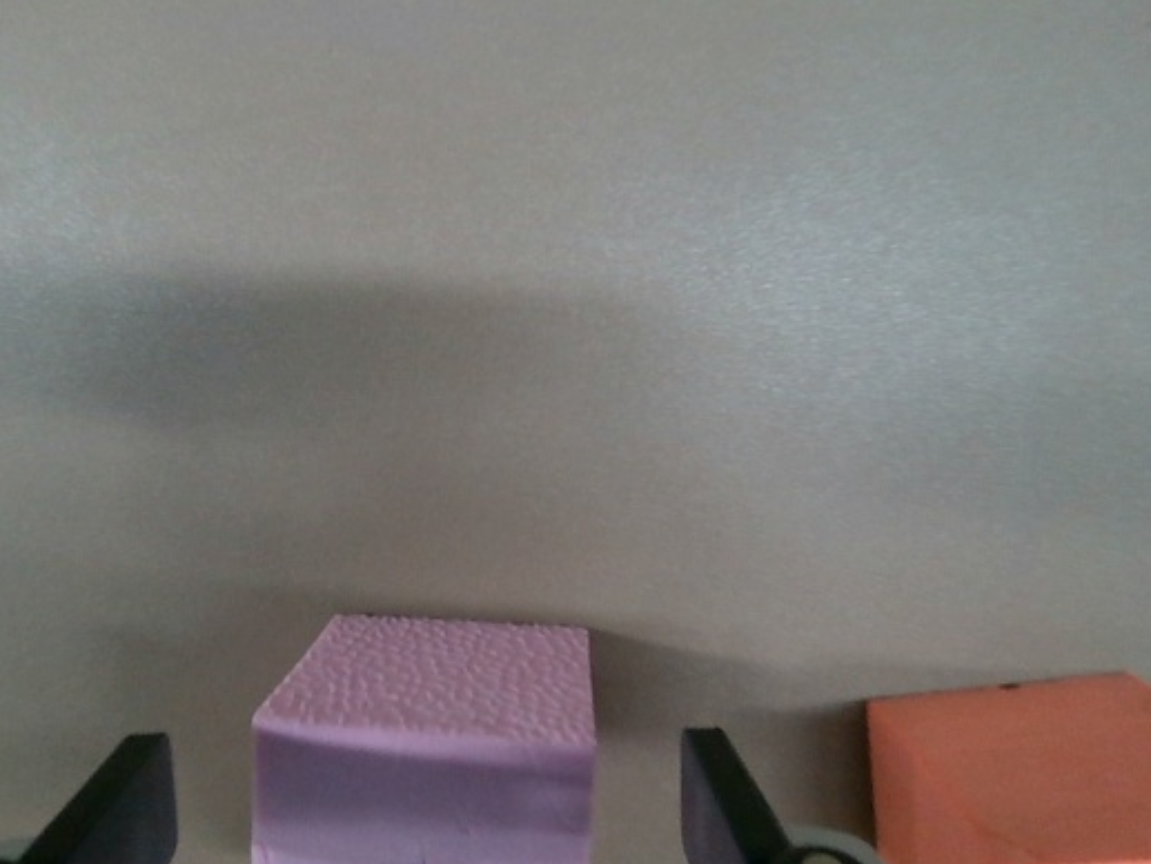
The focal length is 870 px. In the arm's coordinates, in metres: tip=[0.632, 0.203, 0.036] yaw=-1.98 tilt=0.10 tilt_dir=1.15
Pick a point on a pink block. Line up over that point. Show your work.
Pink block: at (424, 771)
Spot straight below the gripper: (429, 742)
Gap right in the image ≈ 0.002 m
Gap up in the image ≈ 0.003 m
Image right, in the arm's axes = (cos(yaw), sin(yaw)) = (cos(-1.98), sin(-1.98)) = (-0.398, -0.917)
Image up, in the arm's axes = (-sin(yaw), cos(yaw)) = (0.917, -0.398)
Move = gap right × image right + gap up × image up = 0.002 × (-0.398, -0.917) + 0.003 × (0.917, -0.398) = (0.002, -0.003) m
Target = tip + move = (0.632, 0.203) + (0.002, -0.003) = (0.634, 0.200) m
Length of the move = √(0.002² + (-0.003)²) = 0.004 m
Lined up before the move (within 0.02 m)? 0.004 < 0.02, so yes
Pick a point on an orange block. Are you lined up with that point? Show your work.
Orange block: at (1025, 796)
Spot straight below the gripper: (429, 742)
Gap right in the image ≈ 0.111 m
Gap up in the image ≈ -0.010 m
Image right, in the arm's axes = (cos(yaw), sin(yaw)) = (cos(-1.98), sin(-1.98)) = (-0.398, -0.917)
Image up, in the arm's axes = (-sin(yaw), cos(yaw)) = (0.917, -0.398)
Move = gap right × image right + gap up × image up = 0.111 × (-0.398, -0.917) + (-0.010) × (0.917, -0.398) = (-0.053, -0.098) m
Target = tip + move = (0.632, 0.203) + (-0.053, -0.098) = (0.579, 0.105) m
Length of the move = √((-0.053)² + (-0.098)²) = 0.111 m
Lined up (within 0.02 m)? 0.111 ≥ 0.02, so no
